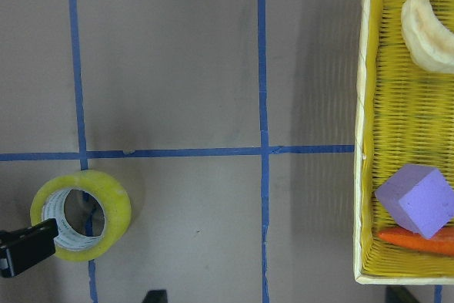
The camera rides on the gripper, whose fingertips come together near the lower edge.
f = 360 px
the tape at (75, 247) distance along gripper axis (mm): 291
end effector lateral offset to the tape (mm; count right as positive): -236
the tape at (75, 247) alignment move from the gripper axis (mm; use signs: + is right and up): (-236, -75)
